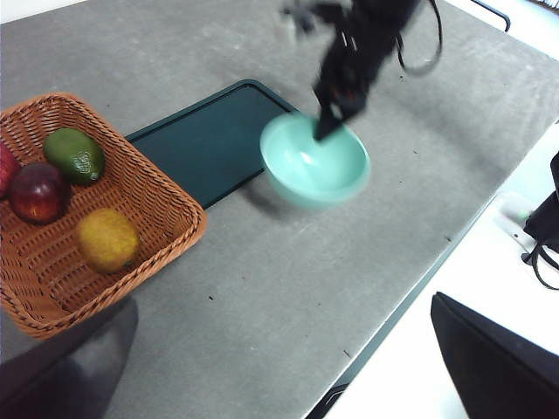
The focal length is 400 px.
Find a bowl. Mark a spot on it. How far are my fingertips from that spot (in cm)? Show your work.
Where the fingertips would meet: at (289, 305), depth: about 12.3 cm
Bowl: at (315, 174), depth: about 50.0 cm
Forward = object depth - fingertip depth = 50.0 - 12.3 = 37.7 cm
Right of the fingertips: about 3.6 cm
Down from the fingertips: about -7.5 cm
Total distance = sqrt(forward^2 + right^2 + down^2) = sqrt(37.7^2 + 3.6^2 + (-7.5)^2) = 38.6 cm
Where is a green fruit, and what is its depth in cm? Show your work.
Location: (68, 148)
Edge pixels: (52, 132), (98, 177)
Span in the image = sqrt((98 - 52)^2 + (177 - 132)^2) = 64 px
Physical span: about 7.4 cm
Distance = focal length * physical span / span in the image = 400 * 7.4 / 64 = 46.2 cm
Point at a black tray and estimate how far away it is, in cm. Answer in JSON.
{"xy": [204, 146], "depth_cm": 56.7}
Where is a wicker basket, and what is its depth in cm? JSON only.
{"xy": [51, 291], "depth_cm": 40.8}
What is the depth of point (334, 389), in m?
0.400
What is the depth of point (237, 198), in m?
0.523
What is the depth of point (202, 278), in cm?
44.9
